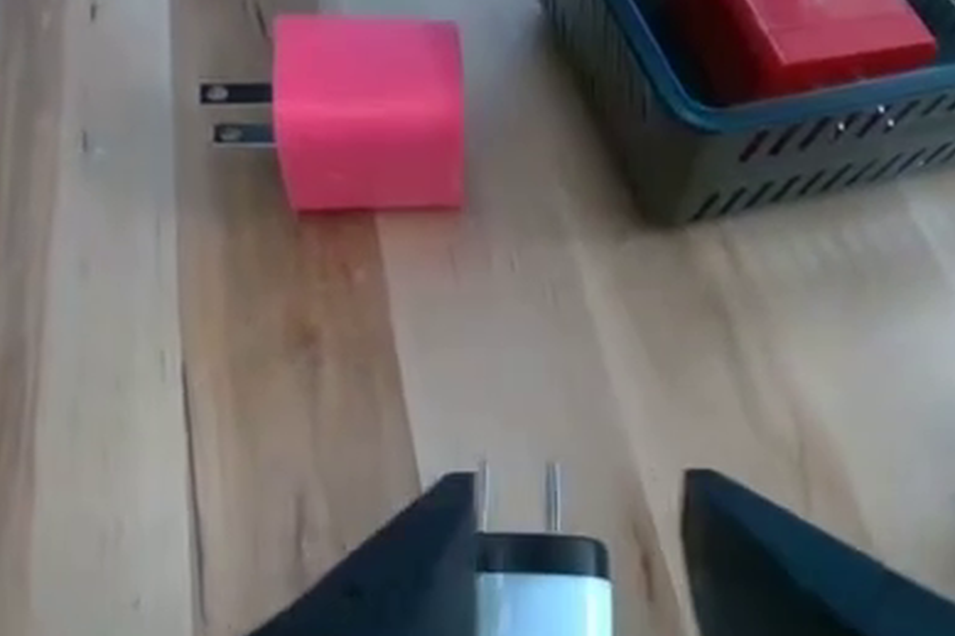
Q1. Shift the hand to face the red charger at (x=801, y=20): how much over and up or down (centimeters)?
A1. 5.6 cm right, 6.6 cm up

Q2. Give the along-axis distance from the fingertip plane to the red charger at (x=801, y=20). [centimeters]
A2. approx. 10.8 cm

